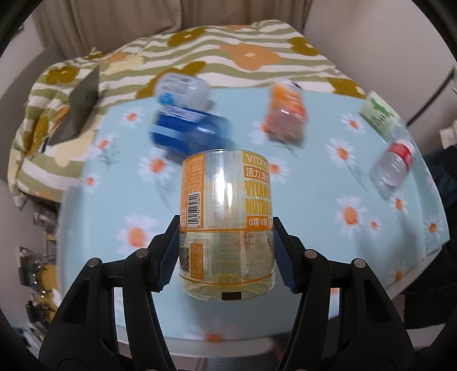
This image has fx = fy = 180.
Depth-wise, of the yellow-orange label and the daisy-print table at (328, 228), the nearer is the yellow-orange label.
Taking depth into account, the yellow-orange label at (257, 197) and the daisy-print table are 165 millimeters apart.
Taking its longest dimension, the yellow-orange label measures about 42 millimeters.
